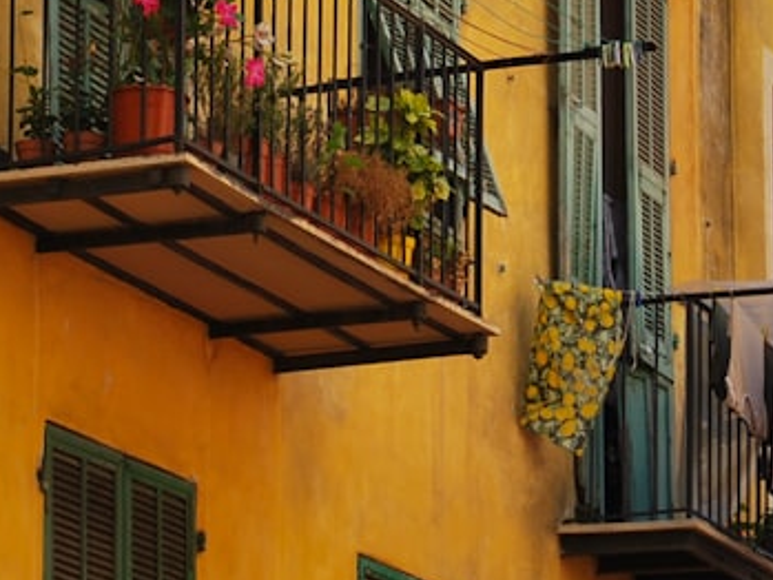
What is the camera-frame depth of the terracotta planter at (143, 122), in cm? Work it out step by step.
Edge pixels: (143, 84), (143, 150)
Physical size across the line of sight ≈ 21.8 cm
Size in the image = 150 − 84 = 66 px
Focal length ≈ 4630 px
Distance = focal length × physical size / size in the image = 4630 × 21.8 / 66 = 1529.3 cm
